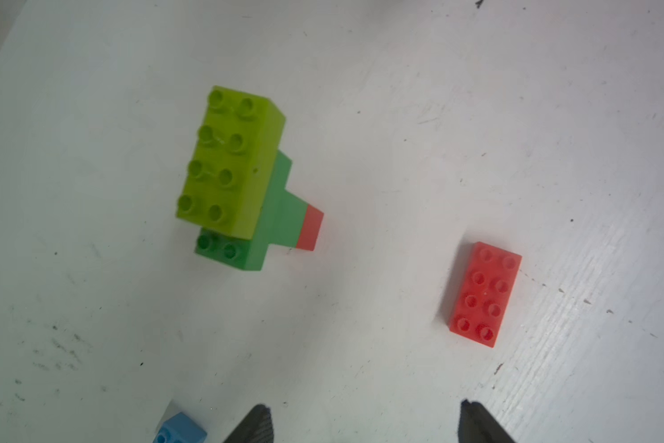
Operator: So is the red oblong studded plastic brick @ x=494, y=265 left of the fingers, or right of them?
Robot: right
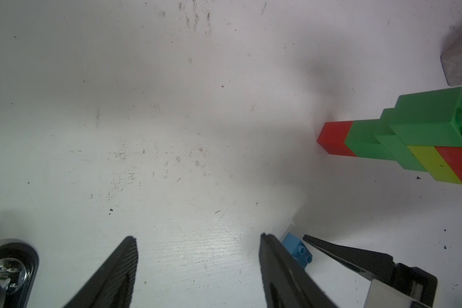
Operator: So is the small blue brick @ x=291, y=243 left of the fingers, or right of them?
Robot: right
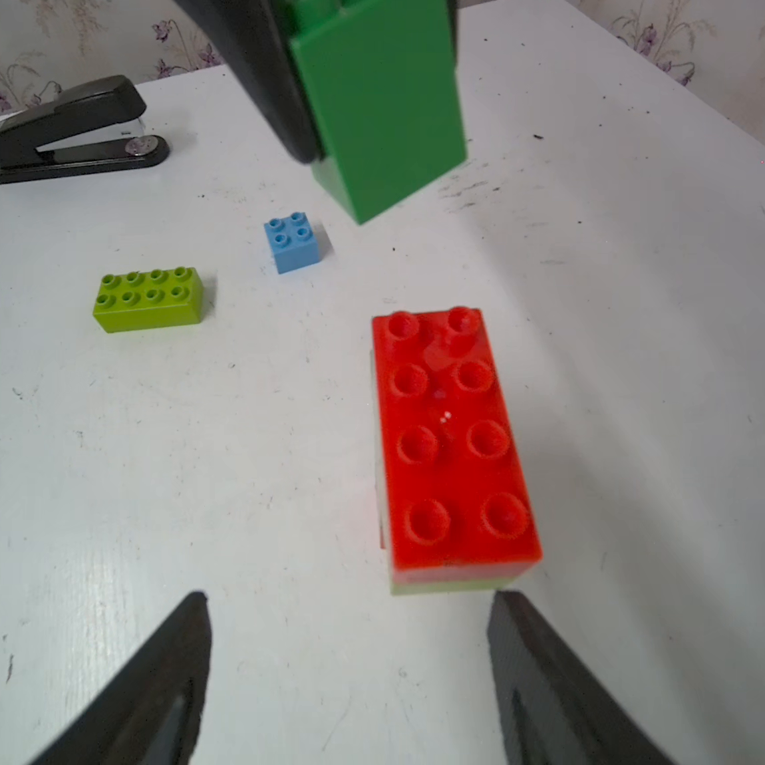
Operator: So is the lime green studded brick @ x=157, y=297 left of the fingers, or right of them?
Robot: left
